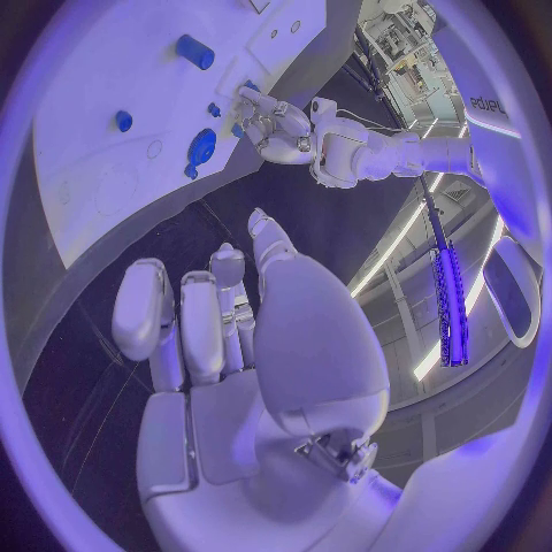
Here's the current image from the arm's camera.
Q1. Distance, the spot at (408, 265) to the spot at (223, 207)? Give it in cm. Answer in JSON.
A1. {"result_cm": 331.0}

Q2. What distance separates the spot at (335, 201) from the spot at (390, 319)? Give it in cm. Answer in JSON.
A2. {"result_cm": 229.4}

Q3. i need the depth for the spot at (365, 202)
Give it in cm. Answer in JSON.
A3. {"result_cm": 113.9}

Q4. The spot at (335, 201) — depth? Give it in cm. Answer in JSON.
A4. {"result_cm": 113.0}

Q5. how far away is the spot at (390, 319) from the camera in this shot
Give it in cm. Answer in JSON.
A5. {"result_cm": 228.0}

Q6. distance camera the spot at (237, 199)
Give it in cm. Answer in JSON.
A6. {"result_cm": 100.2}

